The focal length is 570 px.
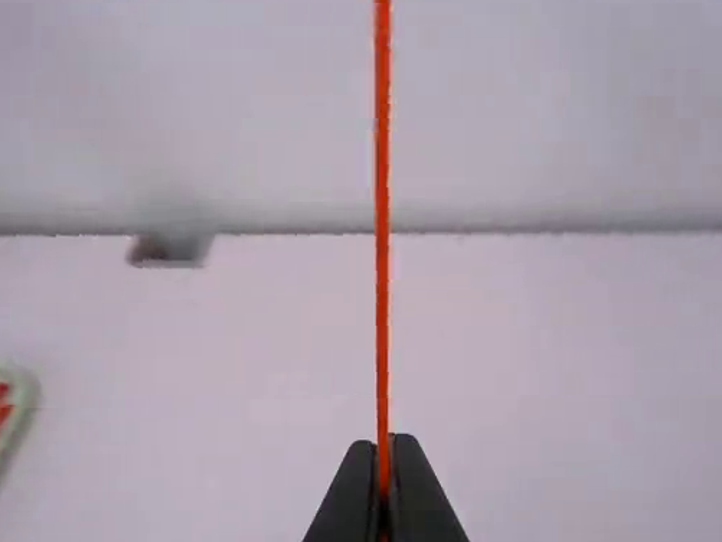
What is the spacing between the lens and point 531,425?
307 millimetres

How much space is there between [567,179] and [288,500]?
25.7cm

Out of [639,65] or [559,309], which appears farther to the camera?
[559,309]

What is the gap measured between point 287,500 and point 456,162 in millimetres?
227

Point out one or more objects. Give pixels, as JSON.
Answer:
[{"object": "cable tie", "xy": [382, 186]}]

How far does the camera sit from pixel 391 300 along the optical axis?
0.374 meters

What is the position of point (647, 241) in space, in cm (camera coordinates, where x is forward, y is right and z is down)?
(36.5, 18.9, -2.0)

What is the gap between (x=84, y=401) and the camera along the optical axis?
0.371 metres

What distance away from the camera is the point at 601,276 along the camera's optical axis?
0.355m

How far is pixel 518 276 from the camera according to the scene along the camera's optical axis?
0.367m

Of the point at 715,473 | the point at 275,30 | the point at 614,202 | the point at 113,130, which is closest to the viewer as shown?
the point at 715,473

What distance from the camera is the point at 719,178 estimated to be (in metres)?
0.337

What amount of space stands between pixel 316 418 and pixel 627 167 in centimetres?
24.4

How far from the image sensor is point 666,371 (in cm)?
31.0

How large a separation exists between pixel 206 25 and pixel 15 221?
0.297 meters

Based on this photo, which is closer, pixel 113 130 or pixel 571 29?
pixel 571 29

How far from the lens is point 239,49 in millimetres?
325

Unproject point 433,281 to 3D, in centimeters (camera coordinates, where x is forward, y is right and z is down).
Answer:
(37.6, 4.8, 0.7)
